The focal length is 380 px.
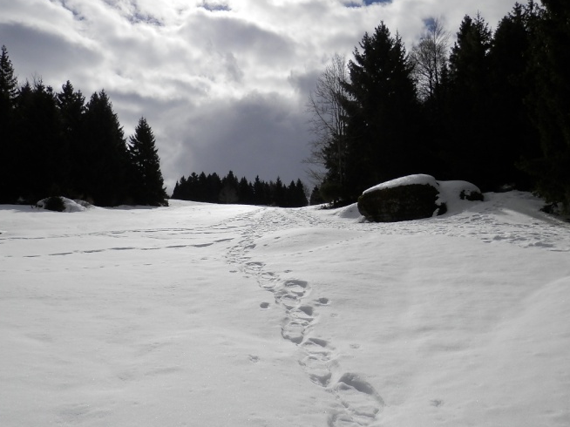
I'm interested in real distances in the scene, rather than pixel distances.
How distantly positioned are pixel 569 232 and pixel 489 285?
4.26 metres

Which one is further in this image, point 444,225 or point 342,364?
point 444,225

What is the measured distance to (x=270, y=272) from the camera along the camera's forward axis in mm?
6395

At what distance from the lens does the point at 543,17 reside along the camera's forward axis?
35.8 ft

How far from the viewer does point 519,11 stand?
19.0 meters

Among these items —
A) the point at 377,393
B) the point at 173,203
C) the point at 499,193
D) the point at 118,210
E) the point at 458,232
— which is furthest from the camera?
the point at 173,203

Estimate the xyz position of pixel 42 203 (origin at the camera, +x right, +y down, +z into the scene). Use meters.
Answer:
(-11.96, -0.50, 18.22)

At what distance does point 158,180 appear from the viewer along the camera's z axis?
1282 inches

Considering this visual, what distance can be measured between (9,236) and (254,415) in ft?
35.8

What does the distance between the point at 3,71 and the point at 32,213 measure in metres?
30.1

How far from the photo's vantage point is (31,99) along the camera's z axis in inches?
959

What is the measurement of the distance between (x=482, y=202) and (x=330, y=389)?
11.8 meters

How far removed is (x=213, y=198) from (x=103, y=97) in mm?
39770

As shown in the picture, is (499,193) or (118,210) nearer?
(499,193)

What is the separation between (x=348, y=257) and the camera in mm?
6908

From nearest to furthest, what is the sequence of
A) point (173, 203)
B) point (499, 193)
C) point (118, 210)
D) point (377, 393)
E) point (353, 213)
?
point (377, 393)
point (499, 193)
point (353, 213)
point (118, 210)
point (173, 203)

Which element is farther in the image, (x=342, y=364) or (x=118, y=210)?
(x=118, y=210)

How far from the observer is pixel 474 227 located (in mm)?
9508

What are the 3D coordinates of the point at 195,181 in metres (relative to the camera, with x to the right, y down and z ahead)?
(-16.64, -5.94, 70.18)

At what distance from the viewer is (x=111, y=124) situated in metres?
30.0

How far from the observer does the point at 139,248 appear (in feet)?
28.3

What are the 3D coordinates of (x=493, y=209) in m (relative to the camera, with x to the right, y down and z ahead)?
(6.38, -0.13, 12.03)

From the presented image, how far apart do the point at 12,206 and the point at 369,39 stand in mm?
20830
